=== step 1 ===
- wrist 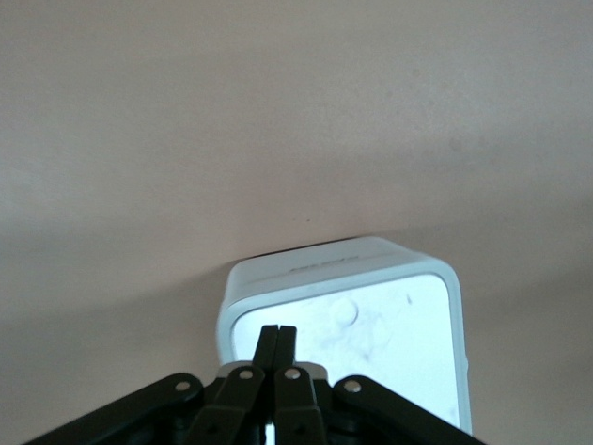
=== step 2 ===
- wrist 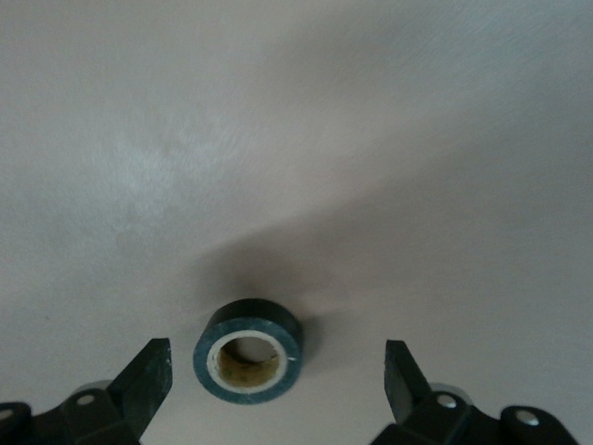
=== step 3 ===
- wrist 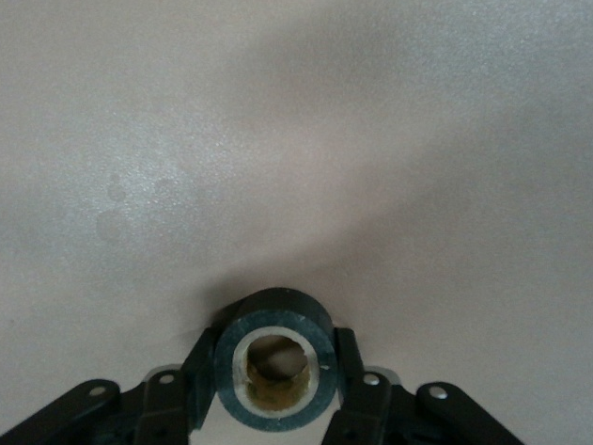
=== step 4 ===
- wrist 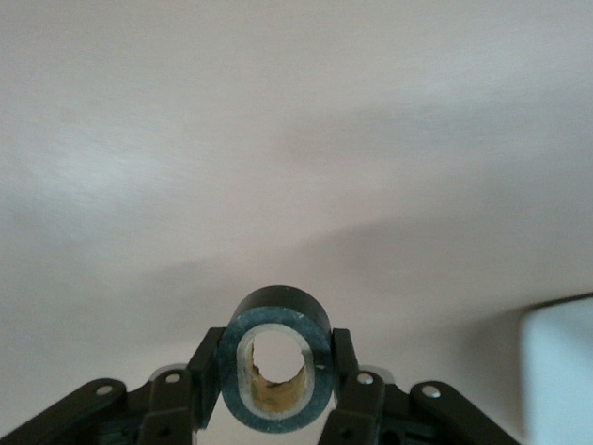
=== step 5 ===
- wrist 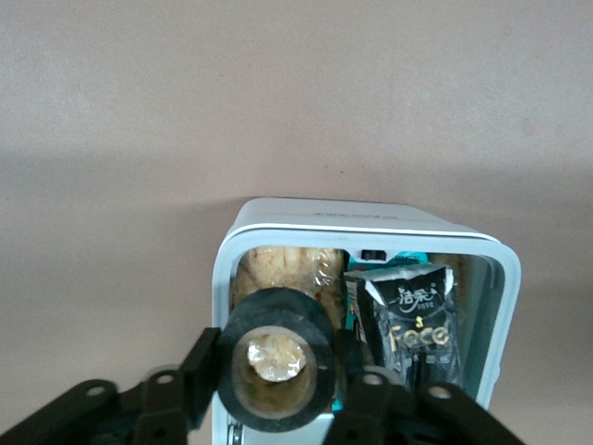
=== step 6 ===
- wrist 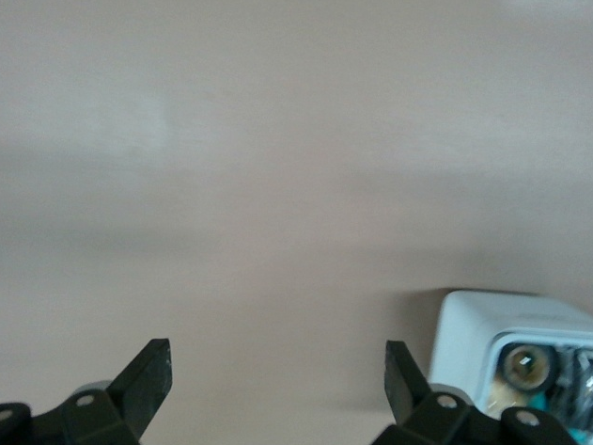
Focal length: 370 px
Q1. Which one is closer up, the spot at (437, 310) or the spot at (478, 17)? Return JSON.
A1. {"result": "spot at (478, 17)"}

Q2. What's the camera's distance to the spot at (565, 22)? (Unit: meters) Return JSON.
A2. {"result_m": 0.379}

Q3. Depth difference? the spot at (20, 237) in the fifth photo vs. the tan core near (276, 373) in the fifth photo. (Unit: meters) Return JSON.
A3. {"result_m": 0.115}

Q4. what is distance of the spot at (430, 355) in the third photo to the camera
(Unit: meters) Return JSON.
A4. {"result_m": 0.147}

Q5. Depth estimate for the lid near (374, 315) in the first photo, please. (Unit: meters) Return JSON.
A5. {"result_m": 0.199}

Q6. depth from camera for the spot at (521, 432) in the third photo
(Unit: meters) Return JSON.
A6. {"result_m": 0.155}

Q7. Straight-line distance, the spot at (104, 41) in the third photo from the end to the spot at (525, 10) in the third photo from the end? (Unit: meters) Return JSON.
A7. {"result_m": 0.265}

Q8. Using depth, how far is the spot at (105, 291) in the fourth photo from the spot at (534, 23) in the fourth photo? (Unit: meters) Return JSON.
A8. {"result_m": 0.336}

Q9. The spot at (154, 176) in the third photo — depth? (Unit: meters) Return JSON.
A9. {"result_m": 0.135}

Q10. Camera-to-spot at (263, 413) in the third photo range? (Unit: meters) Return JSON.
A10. {"result_m": 0.140}

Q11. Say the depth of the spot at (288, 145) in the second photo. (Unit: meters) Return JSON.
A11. {"result_m": 0.160}

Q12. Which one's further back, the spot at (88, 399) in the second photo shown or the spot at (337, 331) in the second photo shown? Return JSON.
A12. {"result": "spot at (337, 331) in the second photo shown"}

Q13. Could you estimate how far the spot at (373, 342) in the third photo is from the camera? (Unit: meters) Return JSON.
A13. {"result_m": 0.147}

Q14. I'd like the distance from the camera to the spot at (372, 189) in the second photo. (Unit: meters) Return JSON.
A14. {"result_m": 0.164}

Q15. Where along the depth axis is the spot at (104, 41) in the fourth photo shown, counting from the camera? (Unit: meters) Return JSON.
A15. {"result_m": 0.223}

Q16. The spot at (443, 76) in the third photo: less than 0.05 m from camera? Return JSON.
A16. {"result": false}

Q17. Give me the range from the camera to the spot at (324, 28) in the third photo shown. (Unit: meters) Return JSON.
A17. {"result_m": 0.121}

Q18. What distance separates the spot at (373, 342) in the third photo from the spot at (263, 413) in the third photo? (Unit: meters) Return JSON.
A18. {"result_m": 0.051}

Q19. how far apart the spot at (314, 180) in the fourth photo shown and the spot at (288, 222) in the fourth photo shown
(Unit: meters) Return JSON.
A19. {"result_m": 0.034}

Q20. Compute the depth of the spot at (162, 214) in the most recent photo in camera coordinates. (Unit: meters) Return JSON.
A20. {"result_m": 0.418}

